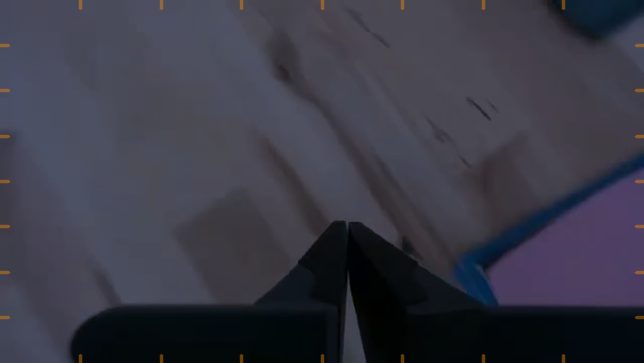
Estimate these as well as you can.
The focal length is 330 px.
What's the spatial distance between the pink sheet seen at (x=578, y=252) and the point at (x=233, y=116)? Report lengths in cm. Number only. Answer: 17.2
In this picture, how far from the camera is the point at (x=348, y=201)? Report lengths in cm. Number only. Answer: 15.8
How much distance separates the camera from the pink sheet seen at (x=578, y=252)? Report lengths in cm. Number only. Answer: 14.1
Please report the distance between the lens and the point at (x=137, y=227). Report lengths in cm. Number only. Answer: 16.9
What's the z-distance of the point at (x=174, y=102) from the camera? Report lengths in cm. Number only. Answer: 17.2
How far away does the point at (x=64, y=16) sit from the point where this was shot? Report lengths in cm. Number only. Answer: 18.4
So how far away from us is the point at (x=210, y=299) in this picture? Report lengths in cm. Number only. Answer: 16.2
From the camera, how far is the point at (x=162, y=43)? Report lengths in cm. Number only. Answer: 17.6
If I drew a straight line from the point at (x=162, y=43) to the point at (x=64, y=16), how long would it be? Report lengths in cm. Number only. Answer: 6.4
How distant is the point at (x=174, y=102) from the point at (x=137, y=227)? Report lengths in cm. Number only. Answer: 6.8
